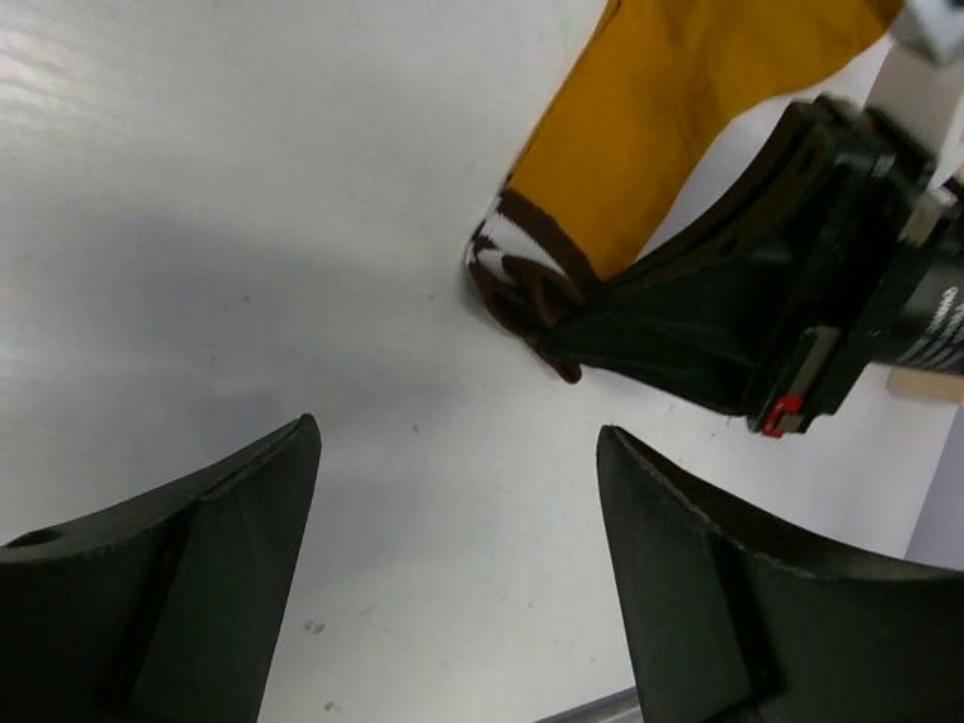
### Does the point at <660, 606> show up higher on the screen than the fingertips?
No

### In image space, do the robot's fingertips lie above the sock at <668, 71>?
No

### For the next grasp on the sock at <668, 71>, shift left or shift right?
Right

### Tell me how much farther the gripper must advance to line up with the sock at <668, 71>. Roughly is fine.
18 cm

